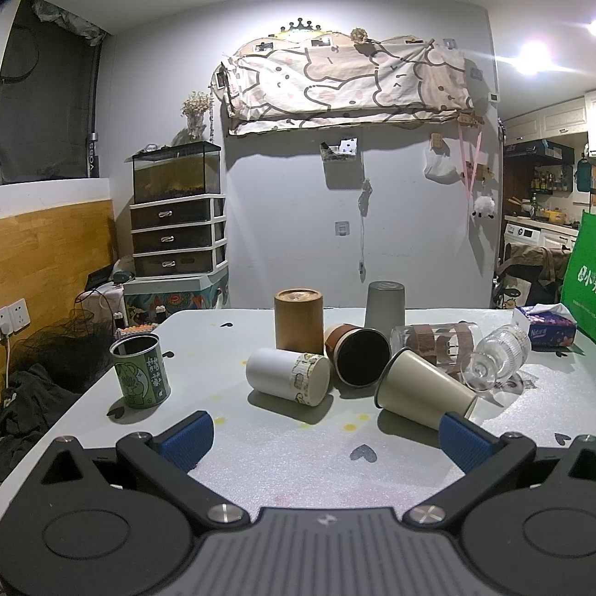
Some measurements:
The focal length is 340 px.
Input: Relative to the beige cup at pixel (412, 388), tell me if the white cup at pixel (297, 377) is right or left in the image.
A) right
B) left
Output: B)
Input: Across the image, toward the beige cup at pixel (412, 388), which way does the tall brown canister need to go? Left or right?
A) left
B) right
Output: B)
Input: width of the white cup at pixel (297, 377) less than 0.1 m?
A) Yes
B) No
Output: A)
